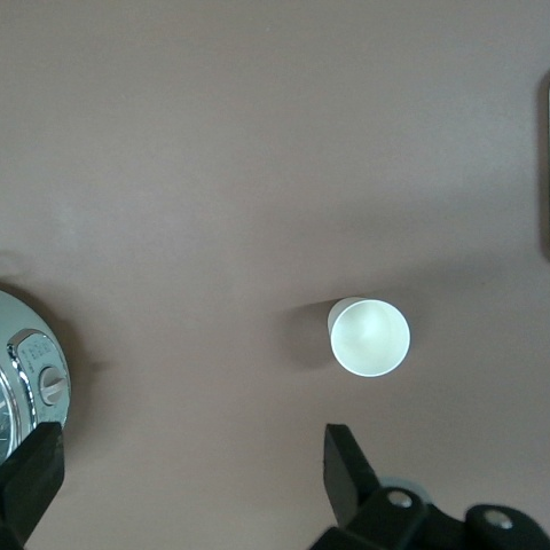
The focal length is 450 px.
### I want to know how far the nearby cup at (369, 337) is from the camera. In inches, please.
18.1 inches

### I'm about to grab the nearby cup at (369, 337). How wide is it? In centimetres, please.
8.1 centimetres

